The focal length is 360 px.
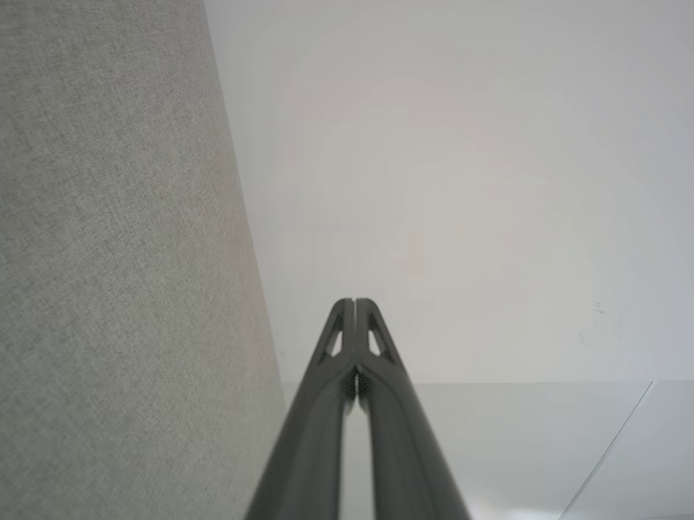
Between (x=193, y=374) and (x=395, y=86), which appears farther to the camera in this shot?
(x=395, y=86)

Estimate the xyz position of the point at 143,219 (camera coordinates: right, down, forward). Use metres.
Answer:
(-0.122, -0.024, 0.215)

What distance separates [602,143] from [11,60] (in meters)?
0.528

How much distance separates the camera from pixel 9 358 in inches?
5.48

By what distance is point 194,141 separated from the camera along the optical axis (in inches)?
10.82

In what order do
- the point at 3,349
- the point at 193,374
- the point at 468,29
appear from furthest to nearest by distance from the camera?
the point at 468,29 > the point at 193,374 > the point at 3,349

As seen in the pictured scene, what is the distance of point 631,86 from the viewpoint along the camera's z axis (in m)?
0.384

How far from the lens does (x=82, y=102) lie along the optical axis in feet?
0.558

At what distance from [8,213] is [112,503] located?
16.0 centimetres

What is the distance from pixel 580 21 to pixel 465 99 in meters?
0.151

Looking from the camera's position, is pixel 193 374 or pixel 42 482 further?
pixel 193 374

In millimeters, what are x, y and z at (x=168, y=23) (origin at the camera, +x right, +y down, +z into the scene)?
(-126, -167, 244)

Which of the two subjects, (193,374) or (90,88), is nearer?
(90,88)

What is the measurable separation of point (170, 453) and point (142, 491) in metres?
0.028

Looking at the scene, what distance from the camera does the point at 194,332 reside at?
0.887ft

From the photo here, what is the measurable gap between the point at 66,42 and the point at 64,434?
0.596 feet

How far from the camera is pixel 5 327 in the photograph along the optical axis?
0.138 meters

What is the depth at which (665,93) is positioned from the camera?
0.388 metres

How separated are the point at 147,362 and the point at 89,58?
16.9 cm

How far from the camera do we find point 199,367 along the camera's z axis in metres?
0.276

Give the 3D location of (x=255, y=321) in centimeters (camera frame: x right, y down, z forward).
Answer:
(-10.3, 7.0, 40.5)

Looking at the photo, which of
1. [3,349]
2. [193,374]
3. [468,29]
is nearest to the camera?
[3,349]

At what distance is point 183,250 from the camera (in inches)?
10.07
